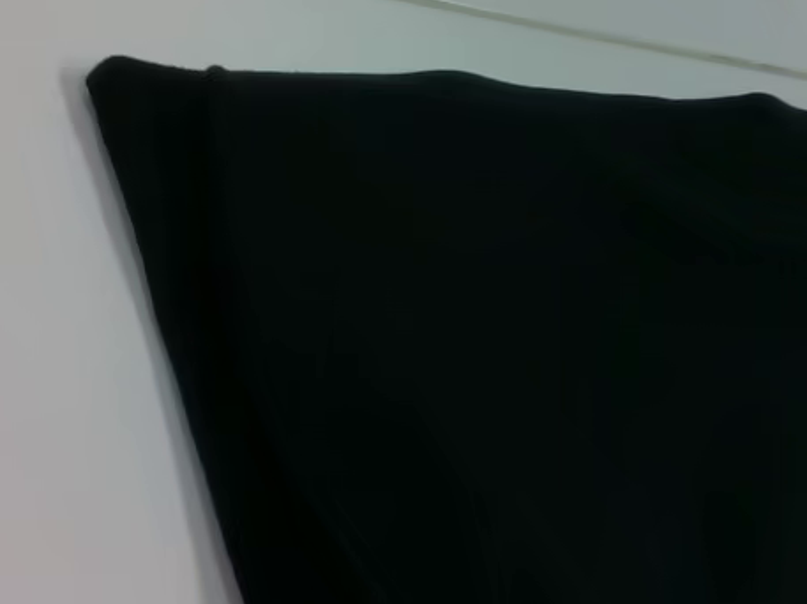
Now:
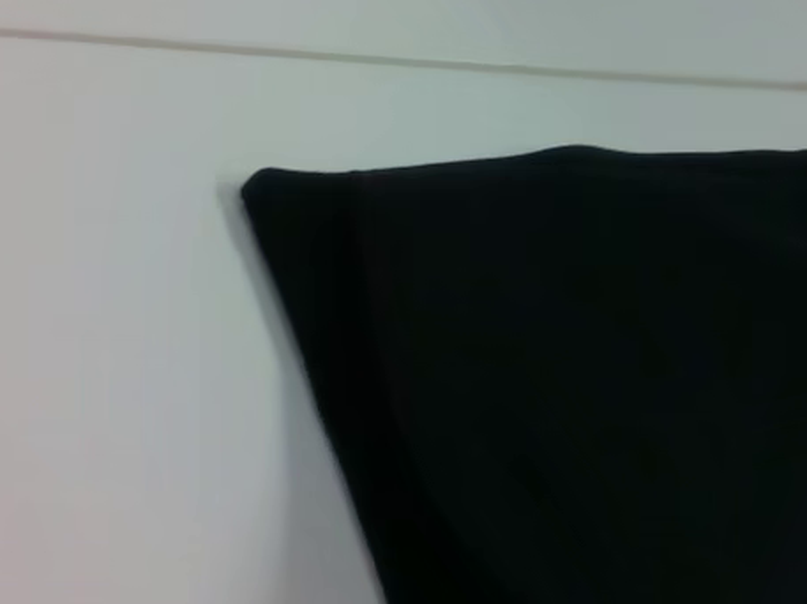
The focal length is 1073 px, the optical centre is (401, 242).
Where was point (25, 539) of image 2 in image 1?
out of view
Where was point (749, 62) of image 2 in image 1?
[663, 25]
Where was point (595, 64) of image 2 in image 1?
[503, 5]
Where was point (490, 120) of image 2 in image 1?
[382, 45]
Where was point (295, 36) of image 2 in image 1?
out of view
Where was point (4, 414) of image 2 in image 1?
out of view
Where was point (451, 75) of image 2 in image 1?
out of view
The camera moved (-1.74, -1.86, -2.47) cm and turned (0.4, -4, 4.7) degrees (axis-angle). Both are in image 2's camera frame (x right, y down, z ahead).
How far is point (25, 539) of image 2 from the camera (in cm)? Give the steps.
In image 1: out of view, so can't triangulate
Estimated depth ≈ 21.8 cm
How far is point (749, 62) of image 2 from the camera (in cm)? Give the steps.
In image 1: (663, 25)
Lens distortion: small
Corrected for the turn = (663, 25) rotated by (-0.4, 4, -4.7) degrees = (724, 4)
Parallax in y = 4 - 62 = -58 px
Pixels from centre = 4 - 242 = -238 px
Depth = (focal length * move down - pixels from centre * move ahead) / parallax = (1073 * (-1.86) - (-238) * (-2.47)) / (-58) = (-1995.78 - 587.86) / (-58) = -2583.64 / (-58) = 44.5 cm
